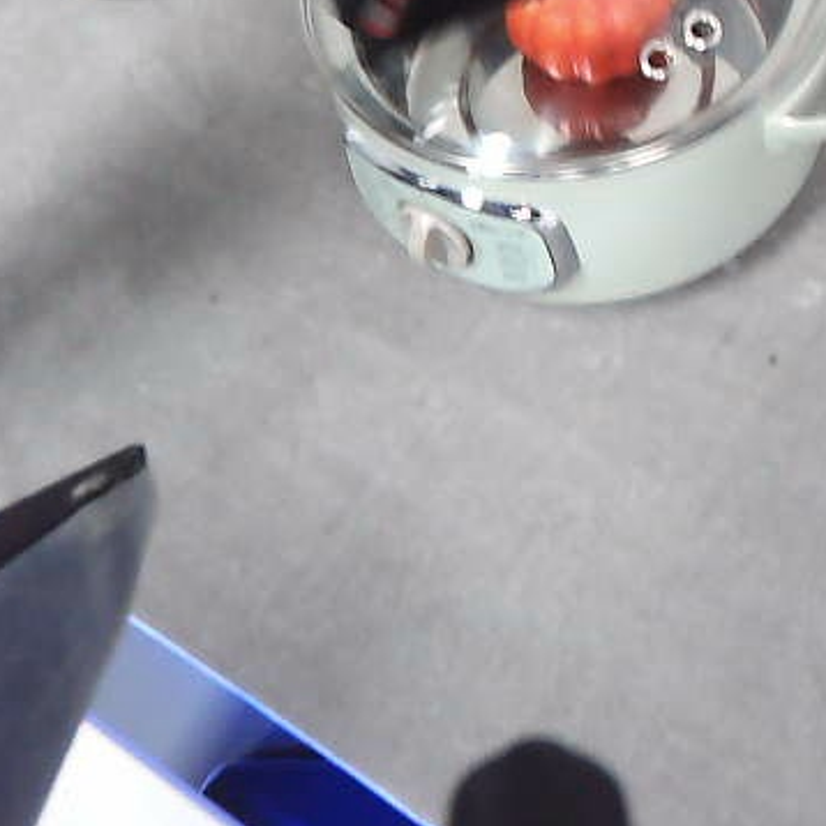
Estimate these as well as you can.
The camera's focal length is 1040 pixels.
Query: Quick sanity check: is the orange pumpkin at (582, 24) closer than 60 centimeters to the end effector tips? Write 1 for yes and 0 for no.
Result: 1
